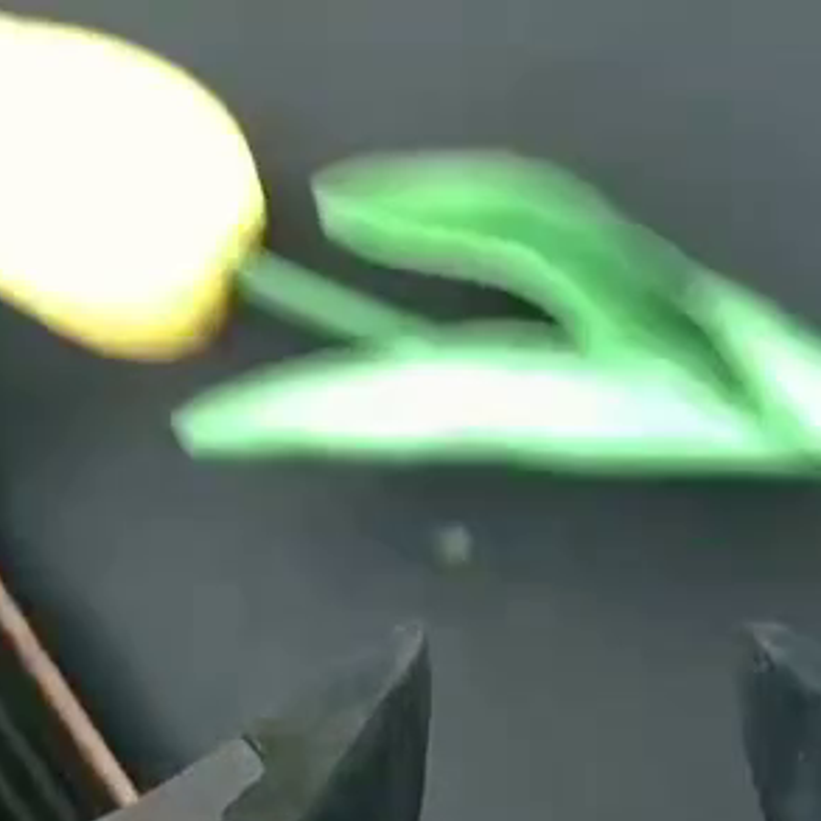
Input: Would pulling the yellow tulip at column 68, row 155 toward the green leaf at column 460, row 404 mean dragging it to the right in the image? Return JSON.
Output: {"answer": "yes"}
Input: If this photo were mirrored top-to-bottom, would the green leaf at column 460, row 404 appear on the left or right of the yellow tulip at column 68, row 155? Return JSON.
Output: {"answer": "right"}
